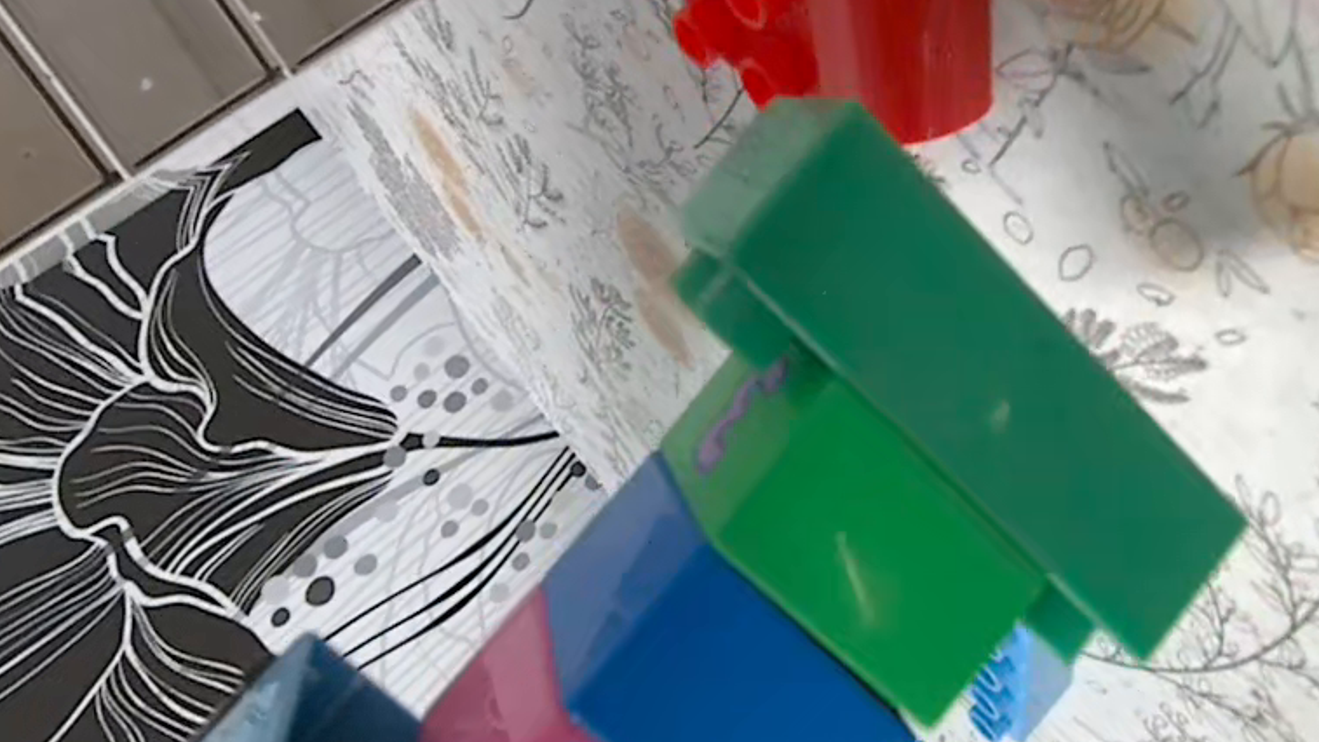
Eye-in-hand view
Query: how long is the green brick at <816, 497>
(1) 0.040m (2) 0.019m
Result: 1
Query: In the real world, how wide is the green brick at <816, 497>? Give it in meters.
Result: 0.019m
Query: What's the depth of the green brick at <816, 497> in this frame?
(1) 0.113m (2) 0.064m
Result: 1
